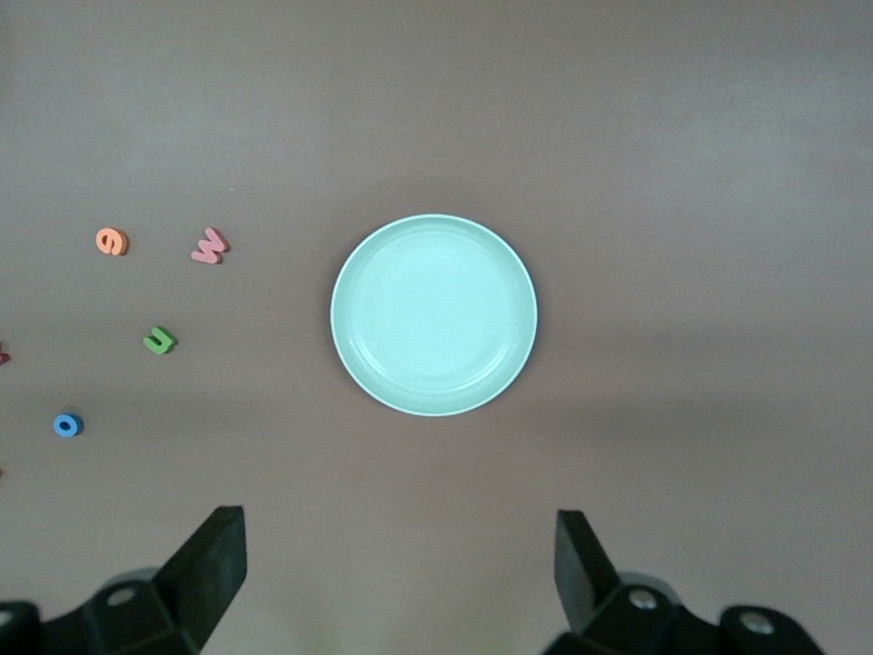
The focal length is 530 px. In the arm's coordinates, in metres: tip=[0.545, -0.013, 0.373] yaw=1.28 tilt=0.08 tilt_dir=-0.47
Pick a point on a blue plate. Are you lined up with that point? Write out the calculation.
Blue plate: pixel (434, 299)
Where the gripper would land: (430, 318)
Gap right in the picture ≈ 0.005 m
Gap up in the picture ≈ 0.019 m
Picture right, in the arm's axes = (cos(yaw), sin(yaw)) = (cos(1.28), sin(1.28)) = (0.287, 0.958)
Picture up, in the arm's axes = (-sin(yaw), cos(yaw)) = (-0.958, 0.287)
Move = gap right × picture right + gap up × picture up = 0.005 × (0.287, 0.958) + 0.019 × (-0.958, 0.287) = (-0.017, 0.010) m
Target = tip + move = (0.545, -0.013) + (-0.017, 0.010) = (0.528, -0.003) m
Length of the move = √((-0.017)² + 0.010²) = 0.01972 m
Lined up (within 0.02 m)? 0.01972 < 0.02, so yes
